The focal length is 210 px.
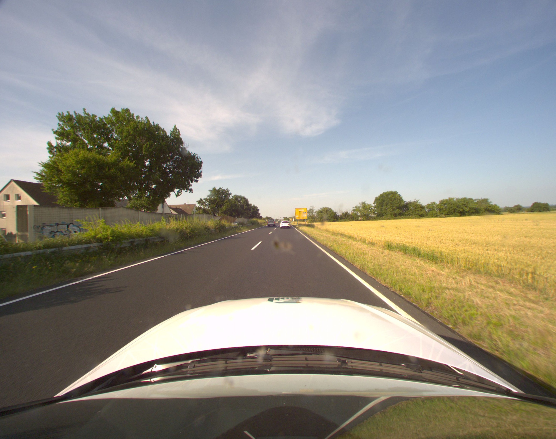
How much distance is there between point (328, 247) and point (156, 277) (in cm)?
832

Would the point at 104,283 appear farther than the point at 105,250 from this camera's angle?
No

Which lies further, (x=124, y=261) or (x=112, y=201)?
(x=112, y=201)

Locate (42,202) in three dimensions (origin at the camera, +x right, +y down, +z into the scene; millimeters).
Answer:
(-41774, -2765, 36268)

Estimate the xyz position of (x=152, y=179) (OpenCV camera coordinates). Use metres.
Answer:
(-20.97, -6.26, 33.74)

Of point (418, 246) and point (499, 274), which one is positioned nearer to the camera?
point (499, 274)

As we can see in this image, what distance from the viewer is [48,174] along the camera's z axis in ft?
75.0

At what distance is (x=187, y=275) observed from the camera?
5.89 m

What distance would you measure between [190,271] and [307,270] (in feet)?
11.8

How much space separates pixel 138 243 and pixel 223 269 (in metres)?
6.68

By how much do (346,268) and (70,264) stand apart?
833 centimetres

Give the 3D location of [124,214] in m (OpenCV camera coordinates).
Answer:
(-19.59, -0.45, 25.86)

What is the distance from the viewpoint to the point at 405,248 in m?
12.1

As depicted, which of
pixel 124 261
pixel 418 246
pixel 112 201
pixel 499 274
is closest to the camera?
pixel 499 274

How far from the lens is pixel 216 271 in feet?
20.9

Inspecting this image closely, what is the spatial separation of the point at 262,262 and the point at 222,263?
1.47 meters

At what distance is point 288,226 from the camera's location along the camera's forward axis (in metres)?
36.3

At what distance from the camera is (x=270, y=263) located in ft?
23.8

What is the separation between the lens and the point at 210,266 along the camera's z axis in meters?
7.06

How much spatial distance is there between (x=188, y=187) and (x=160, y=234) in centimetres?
2928

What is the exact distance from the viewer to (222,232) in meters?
23.2

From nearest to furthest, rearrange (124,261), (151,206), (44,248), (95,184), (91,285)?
(91,285)
(44,248)
(124,261)
(95,184)
(151,206)

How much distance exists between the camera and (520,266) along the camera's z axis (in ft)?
21.2
